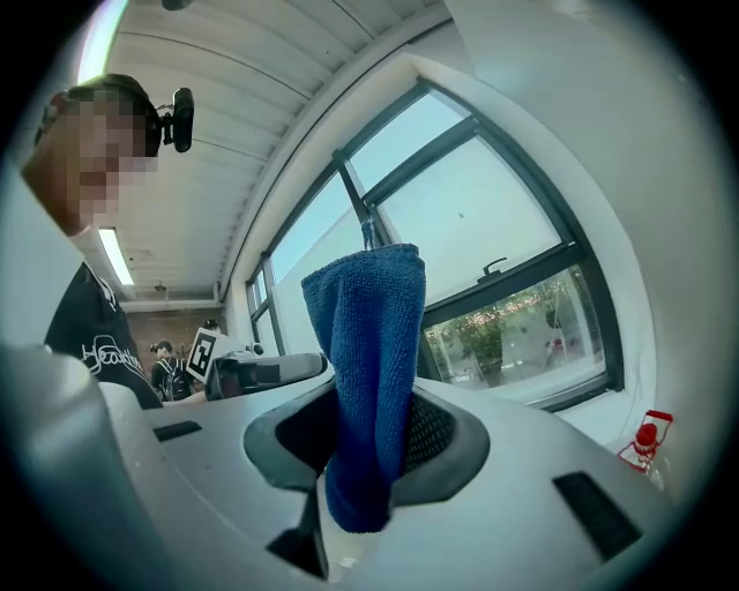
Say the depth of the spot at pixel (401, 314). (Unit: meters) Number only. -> 0.076
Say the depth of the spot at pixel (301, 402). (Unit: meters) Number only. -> 0.065
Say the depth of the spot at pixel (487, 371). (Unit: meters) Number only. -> 0.796
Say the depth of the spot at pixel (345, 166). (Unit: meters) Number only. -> 1.213
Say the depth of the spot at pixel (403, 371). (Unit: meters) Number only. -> 0.073
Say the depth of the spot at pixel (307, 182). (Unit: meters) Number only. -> 1.529
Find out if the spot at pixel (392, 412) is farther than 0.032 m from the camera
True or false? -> True.
